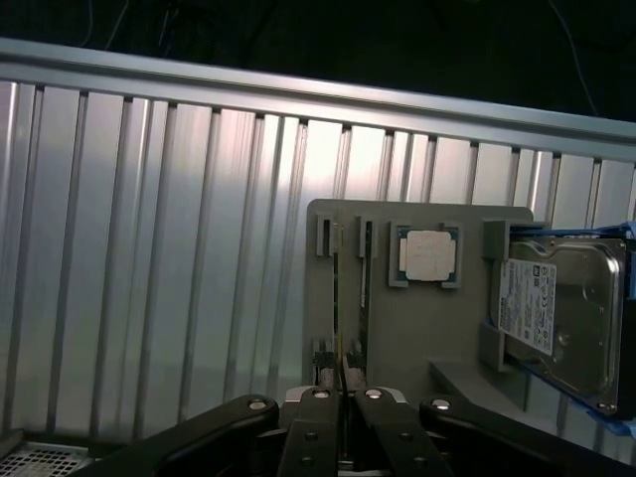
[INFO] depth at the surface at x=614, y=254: 8.6 inches
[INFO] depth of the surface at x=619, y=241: 8.4 inches
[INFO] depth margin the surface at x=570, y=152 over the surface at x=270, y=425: 10.6 inches
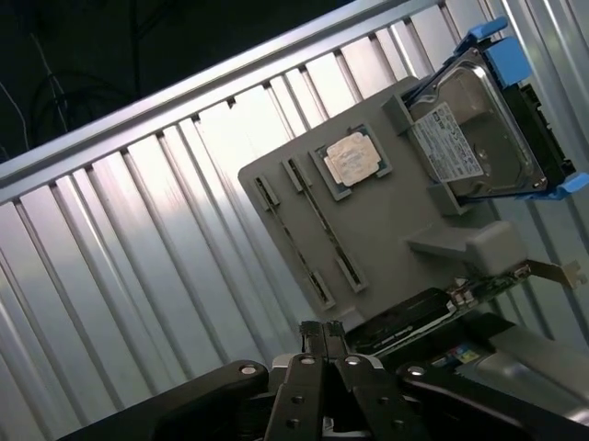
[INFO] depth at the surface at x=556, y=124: 15.0 inches
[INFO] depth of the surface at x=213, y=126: 14.5 inches
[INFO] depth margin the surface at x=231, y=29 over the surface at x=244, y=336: 31.4 inches
